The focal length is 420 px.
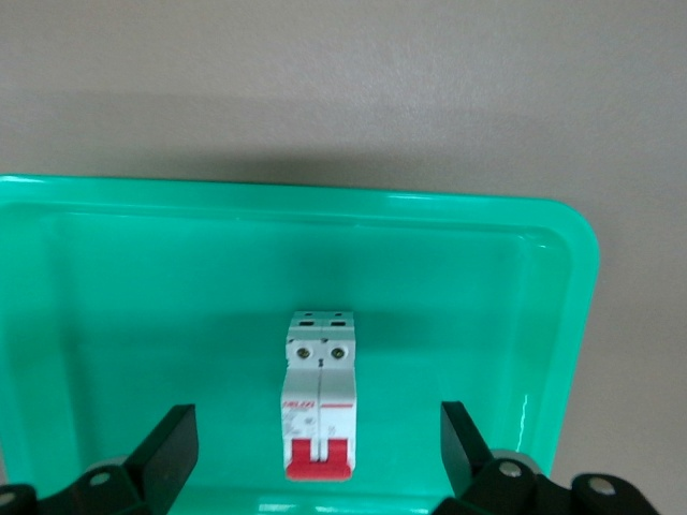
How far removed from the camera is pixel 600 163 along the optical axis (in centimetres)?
23.3

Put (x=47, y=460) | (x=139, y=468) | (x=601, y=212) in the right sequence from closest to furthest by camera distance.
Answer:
(x=139, y=468) → (x=601, y=212) → (x=47, y=460)

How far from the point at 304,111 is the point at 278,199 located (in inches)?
2.02

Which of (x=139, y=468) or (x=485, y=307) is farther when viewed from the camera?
(x=485, y=307)

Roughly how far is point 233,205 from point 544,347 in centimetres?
19.4

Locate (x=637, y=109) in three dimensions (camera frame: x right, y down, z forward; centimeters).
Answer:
(15.8, -8.1, 22.4)

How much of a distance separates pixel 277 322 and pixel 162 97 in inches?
5.65

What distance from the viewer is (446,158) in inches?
9.11

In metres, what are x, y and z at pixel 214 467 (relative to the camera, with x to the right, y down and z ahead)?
(-0.094, 0.148, 0.293)

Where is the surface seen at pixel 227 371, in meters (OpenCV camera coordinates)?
(-0.078, 0.073, 0.270)

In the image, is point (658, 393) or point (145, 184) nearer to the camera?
point (145, 184)

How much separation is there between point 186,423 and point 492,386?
0.669 feet

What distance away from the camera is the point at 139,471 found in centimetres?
11.2

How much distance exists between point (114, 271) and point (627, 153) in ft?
1.004

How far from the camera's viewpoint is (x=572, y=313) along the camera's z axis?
22.9cm

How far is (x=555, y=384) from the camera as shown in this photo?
0.242 m

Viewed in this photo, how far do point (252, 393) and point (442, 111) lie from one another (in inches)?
8.28

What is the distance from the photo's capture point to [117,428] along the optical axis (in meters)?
0.283

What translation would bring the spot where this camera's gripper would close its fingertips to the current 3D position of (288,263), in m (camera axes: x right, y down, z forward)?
(-0.024, -0.057, 0.085)

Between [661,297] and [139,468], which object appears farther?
[661,297]

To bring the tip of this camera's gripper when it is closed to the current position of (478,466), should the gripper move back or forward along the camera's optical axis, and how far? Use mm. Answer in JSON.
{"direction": "back", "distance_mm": 52}

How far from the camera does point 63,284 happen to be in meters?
0.251

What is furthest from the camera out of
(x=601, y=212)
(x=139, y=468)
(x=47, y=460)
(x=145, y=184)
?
(x=47, y=460)

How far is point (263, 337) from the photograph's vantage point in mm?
263

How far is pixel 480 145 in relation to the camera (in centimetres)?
22.9

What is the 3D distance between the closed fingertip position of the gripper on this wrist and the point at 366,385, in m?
0.115

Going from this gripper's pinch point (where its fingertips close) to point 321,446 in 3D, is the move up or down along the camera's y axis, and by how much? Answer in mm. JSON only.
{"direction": "down", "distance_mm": 34}
